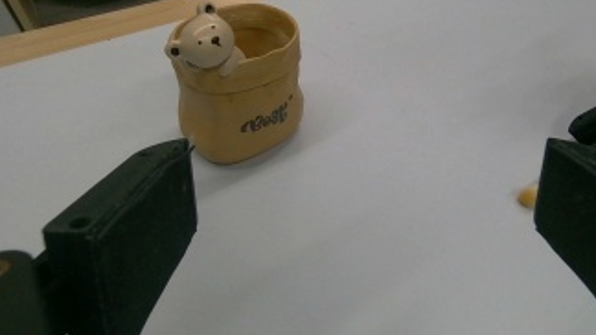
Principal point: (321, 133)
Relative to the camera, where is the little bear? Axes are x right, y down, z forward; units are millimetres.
(-60, -45, 197)
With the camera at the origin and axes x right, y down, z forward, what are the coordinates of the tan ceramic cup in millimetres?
(-45, -26, 226)
